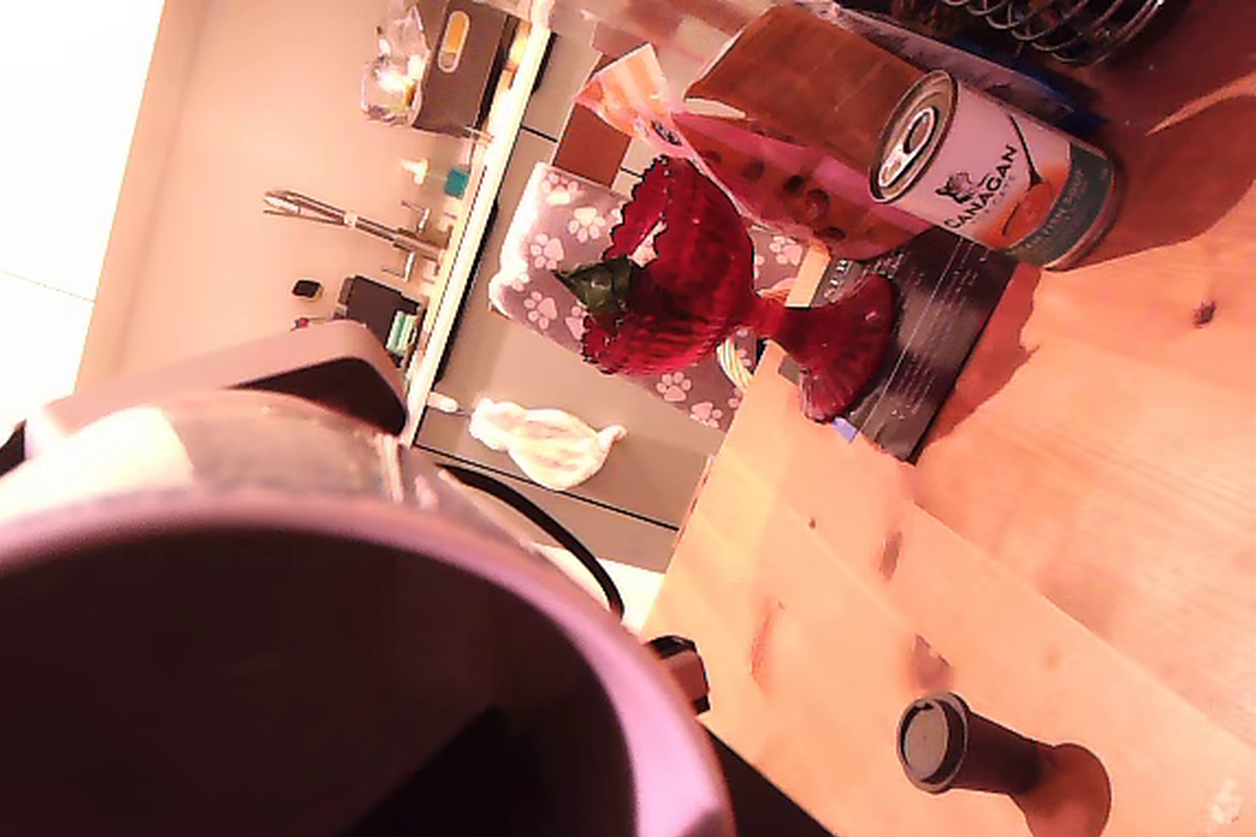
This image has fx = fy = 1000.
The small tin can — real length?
99 mm
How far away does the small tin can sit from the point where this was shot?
397 mm
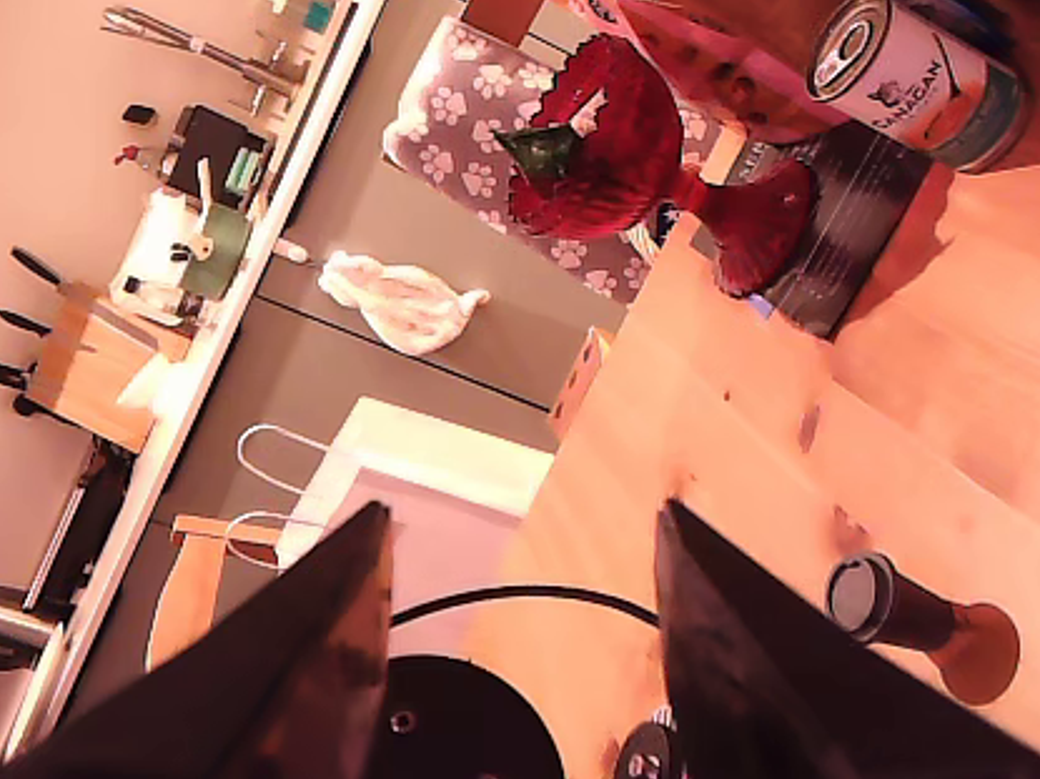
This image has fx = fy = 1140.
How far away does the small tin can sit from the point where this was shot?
503 mm
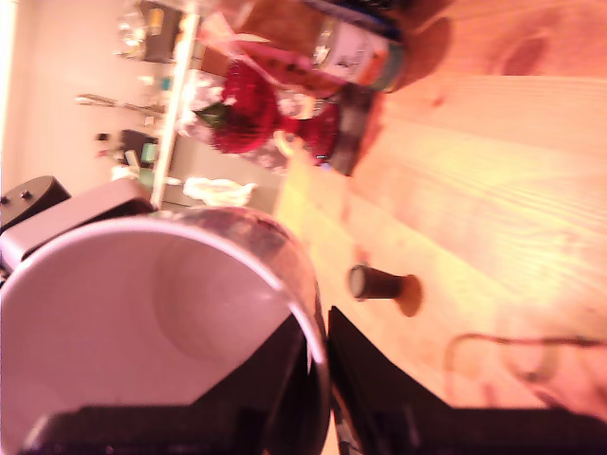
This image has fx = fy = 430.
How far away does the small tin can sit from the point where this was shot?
433 mm
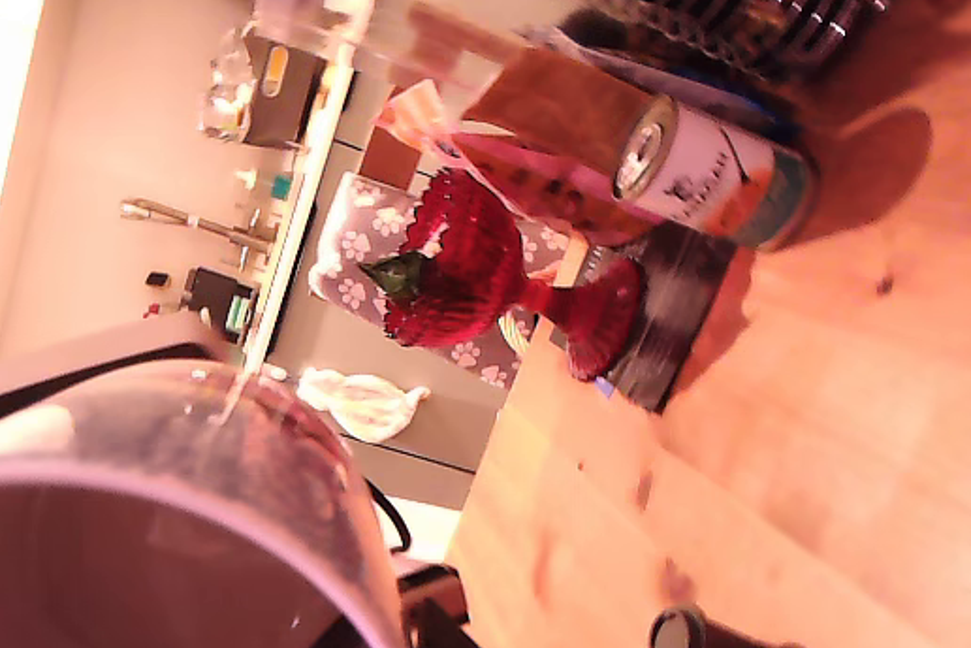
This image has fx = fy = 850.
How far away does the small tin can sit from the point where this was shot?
419 mm
